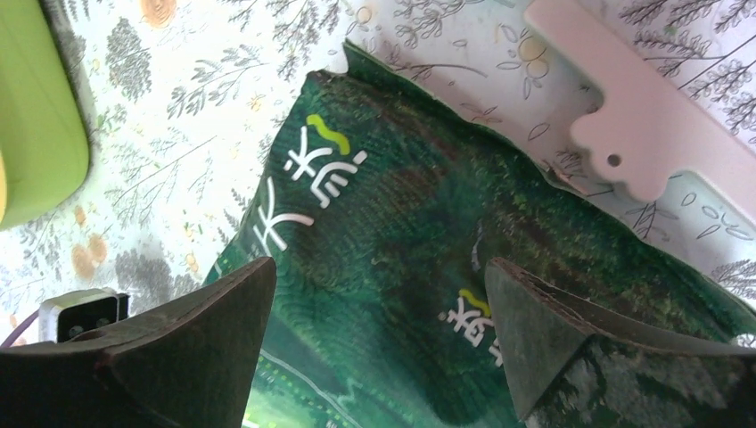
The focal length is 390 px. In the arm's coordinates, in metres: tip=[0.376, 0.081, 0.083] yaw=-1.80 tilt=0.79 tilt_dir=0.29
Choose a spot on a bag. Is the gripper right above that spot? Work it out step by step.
Bag: pixel (401, 223)
Spot straight below the gripper: (399, 253)
Gap right in the picture ≈ -0.002 m
Gap up in the picture ≈ 0.011 m
Picture right, in the arm's axes = (cos(yaw), sin(yaw)) = (cos(-1.80), sin(-1.80)) = (-0.227, -0.974)
Picture up, in the arm's axes = (-sin(yaw), cos(yaw)) = (0.974, -0.227)
Move = gap right × picture right + gap up × picture up = -0.002 × (-0.227, -0.974) + 0.011 × (0.974, -0.227) = (0.011, -0.001) m
New position = tip + move = (0.376, 0.081) + (0.011, -0.001) = (0.387, 0.080) m
Distance to move = √(0.011² + (-0.001)²) = 0.011 m
Lined up (within 0.02 m)? 0.011 < 0.02, so yes
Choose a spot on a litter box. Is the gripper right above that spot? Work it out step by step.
Litter box: pixel (36, 116)
Spot straight below the gripper: (399, 253)
Gap right in the picture ≈ -0.324 m
Gap up in the picture ≈ 0.066 m
Picture right, in the arm's axes = (cos(yaw), sin(yaw)) = (cos(-1.80), sin(-1.80)) = (-0.227, -0.974)
Picture up, in the arm's axes = (-sin(yaw), cos(yaw)) = (0.974, -0.227)
Move = gap right × picture right + gap up × picture up = -0.324 × (-0.227, -0.974) + 0.066 × (0.974, -0.227) = (0.138, 0.301) m
New position = tip + move = (0.376, 0.081) + (0.138, 0.301) = (0.514, 0.382) m
Distance to move = √(0.138² + 0.301²) = 0.331 m
Lined up (within 0.02 m)? 0.331 ≥ 0.02, so no
